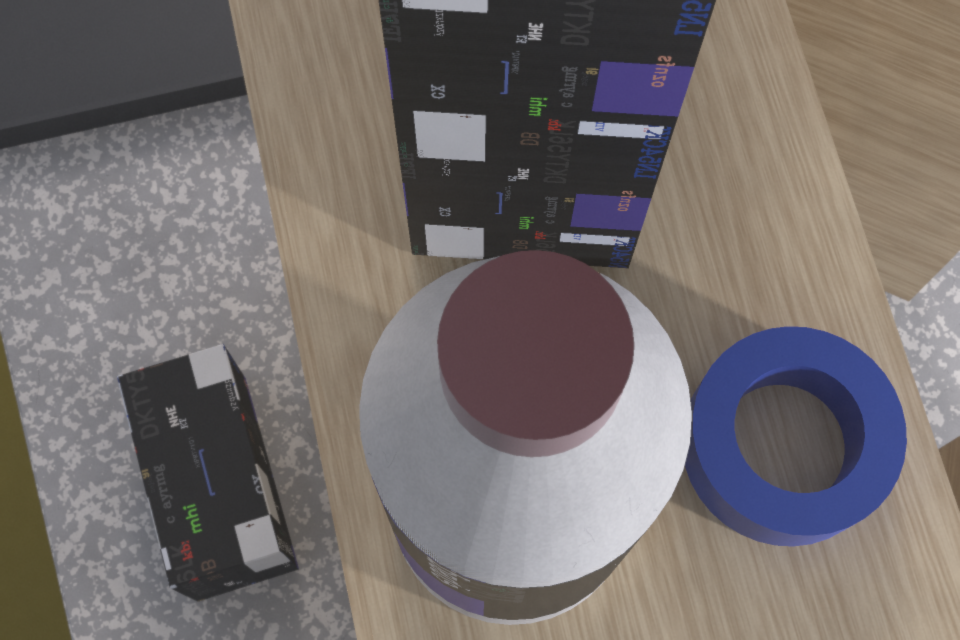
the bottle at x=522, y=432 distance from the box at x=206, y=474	53.2 cm
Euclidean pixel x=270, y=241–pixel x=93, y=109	13.6 cm
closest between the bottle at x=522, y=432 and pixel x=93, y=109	the bottle at x=522, y=432
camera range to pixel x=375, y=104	37.6 cm
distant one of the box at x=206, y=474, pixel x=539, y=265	the box at x=206, y=474
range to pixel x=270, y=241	82.5 cm
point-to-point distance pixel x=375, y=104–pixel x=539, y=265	18.0 cm
